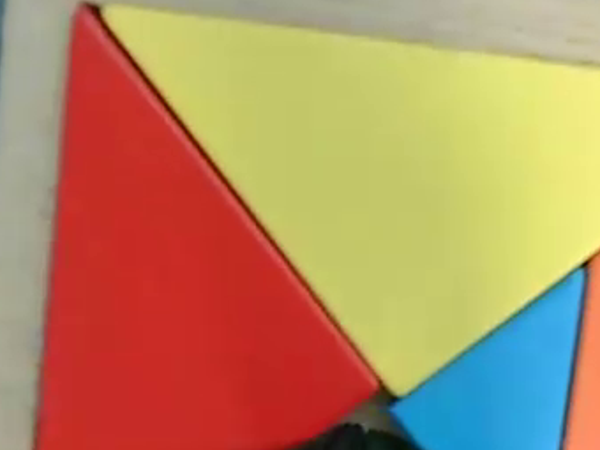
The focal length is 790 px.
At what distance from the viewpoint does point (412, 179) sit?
10.9 cm

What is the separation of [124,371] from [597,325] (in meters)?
0.067

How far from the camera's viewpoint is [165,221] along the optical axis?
0.380 ft

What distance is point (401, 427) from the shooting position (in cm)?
11.2

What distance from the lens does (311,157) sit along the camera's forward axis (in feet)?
0.368

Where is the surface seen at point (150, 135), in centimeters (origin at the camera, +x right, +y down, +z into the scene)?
(-2.0, -1.2, 11.6)

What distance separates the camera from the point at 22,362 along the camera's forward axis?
0.397 feet

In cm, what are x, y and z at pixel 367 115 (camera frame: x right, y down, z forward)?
(0.9, -1.5, 11.1)

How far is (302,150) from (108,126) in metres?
0.027

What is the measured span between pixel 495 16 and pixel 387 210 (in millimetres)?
30

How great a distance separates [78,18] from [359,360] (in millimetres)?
61

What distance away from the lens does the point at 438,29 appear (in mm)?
111

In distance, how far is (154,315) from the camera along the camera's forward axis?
0.116m

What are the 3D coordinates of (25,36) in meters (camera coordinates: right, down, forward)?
(-0.038, -0.026, 0.122)

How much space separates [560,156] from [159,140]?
2.18 inches

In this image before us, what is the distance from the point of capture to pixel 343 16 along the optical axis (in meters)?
0.113

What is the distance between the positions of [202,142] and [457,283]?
4.0 centimetres

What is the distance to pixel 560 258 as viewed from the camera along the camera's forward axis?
0.346 ft
